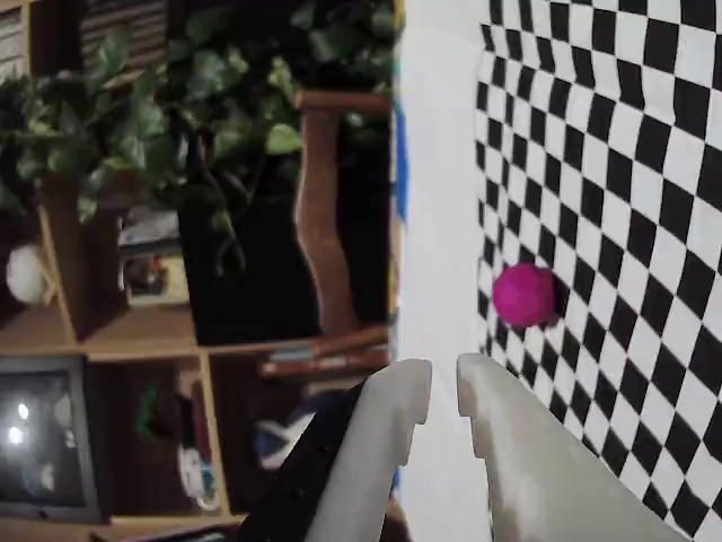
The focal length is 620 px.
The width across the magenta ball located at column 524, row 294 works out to 3.1cm.
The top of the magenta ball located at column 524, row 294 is 2.6cm above the table.
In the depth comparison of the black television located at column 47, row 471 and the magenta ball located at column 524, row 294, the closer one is the magenta ball.
